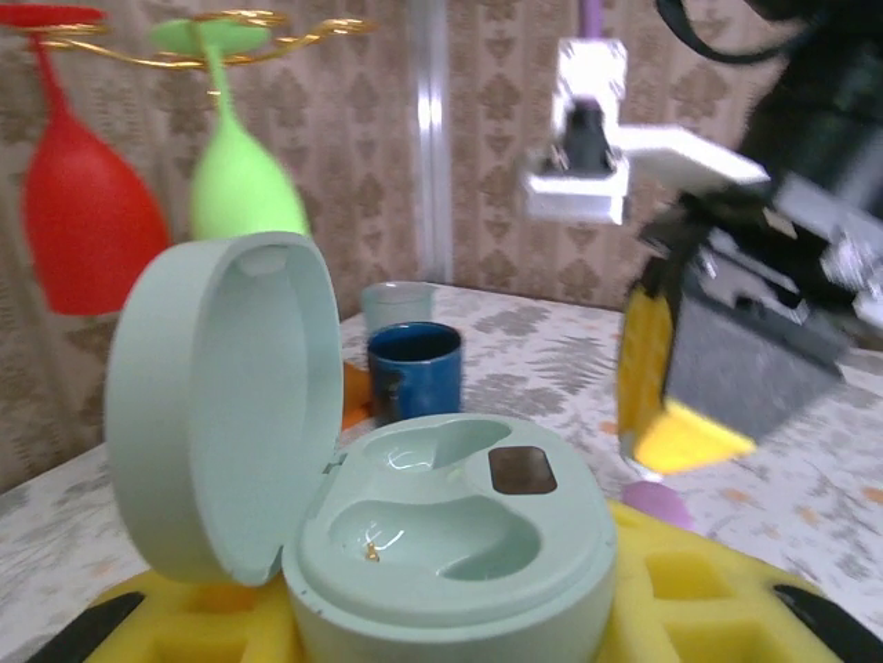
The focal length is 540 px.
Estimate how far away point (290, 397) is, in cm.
9.2
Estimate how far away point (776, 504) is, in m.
0.397
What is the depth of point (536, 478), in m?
0.072
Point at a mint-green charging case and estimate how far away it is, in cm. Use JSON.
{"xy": [451, 539], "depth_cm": 6.4}
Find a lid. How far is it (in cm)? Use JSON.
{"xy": [225, 392], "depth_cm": 7.0}
